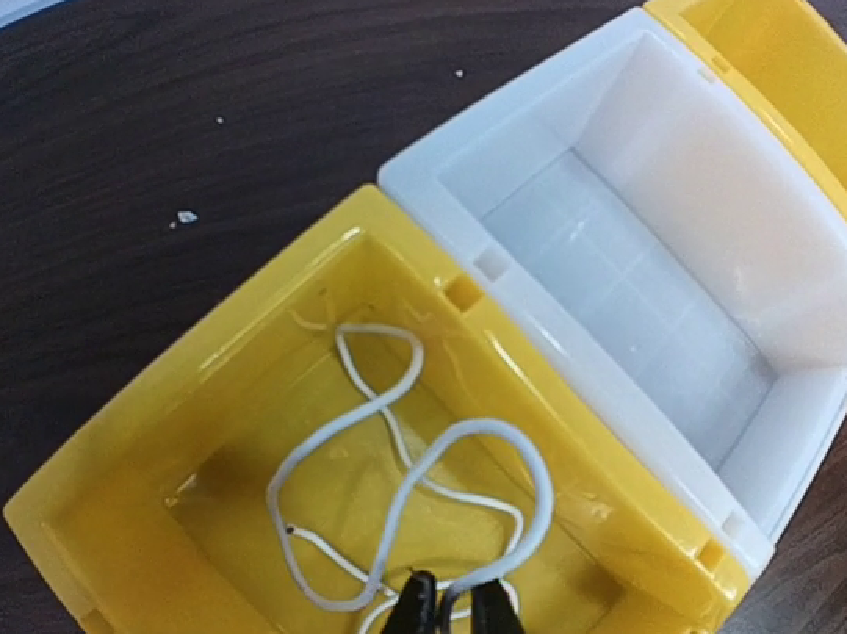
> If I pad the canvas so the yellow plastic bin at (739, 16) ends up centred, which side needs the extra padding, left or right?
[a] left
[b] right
b
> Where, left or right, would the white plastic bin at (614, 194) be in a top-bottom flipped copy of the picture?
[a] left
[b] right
b
